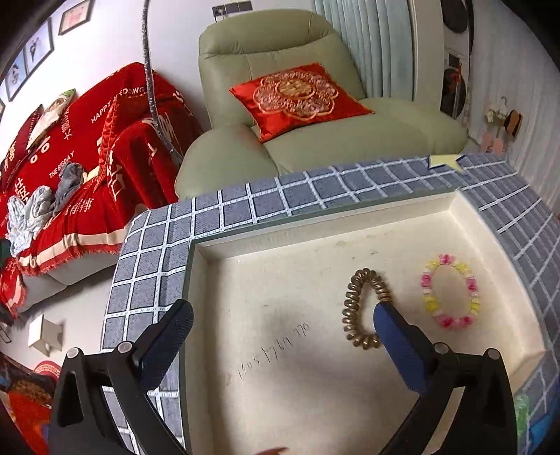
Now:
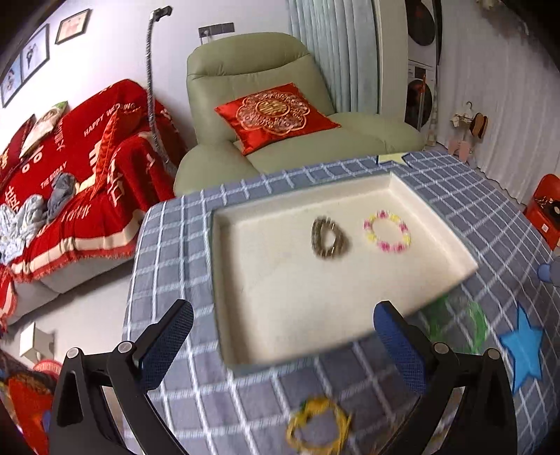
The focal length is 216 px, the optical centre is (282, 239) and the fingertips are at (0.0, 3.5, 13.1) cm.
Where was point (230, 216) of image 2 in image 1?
[223, 248]
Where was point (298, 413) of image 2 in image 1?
out of view
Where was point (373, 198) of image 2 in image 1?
[431, 227]
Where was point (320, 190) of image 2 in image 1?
[361, 214]
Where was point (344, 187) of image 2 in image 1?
[395, 209]
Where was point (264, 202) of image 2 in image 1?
[276, 230]
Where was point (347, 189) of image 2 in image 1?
[398, 211]
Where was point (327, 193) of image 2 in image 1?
[371, 216]
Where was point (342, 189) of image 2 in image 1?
[392, 211]
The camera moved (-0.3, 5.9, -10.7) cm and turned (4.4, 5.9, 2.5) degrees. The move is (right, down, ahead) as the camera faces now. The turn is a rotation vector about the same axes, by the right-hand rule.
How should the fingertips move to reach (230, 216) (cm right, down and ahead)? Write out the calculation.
Same point in image 1: (223, 248)
Lens distortion: small
With the camera's turn undone = (223, 248) rotated by (-4.4, -5.9, -2.5) degrees = (199, 268)
Parallax in y = 268 - 216 = 52 px
Pixels from centre = 268 - 239 = 29 px
Depth = (focal length * move down - pixels from centre * move ahead) / parallax = (216 * 5.9 - 29 * (-10.7)) / 52 = (1274.4 - (-310.3)) / 52 = 1584.7 / 52 = 30.5 cm
Right of the camera ≈ -7.5 cm
Down from the camera ≈ -3.3 cm
Offset = (right, down, depth) - fingertips = (-7.5, -3.3, 30.5) - (0.0, 3.5, 13.1) = (-7.5, -6.8, 17.4) cm
If I closed now, would that point be between the fingertips? no
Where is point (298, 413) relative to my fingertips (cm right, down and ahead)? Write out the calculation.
Same point in image 1: out of view, so can't triangulate
Depth ≈ 13.4 cm
Right of the camera ≈ 1.3 cm
Down from the camera ≈ 14.2 cm
Offset = (right, down, depth) - fingertips = (1.3, 14.2, 13.4) - (0.0, 3.5, 13.1) = (1.3, 10.7, 0.3) cm
If I closed now, would that point be between the fingertips? no
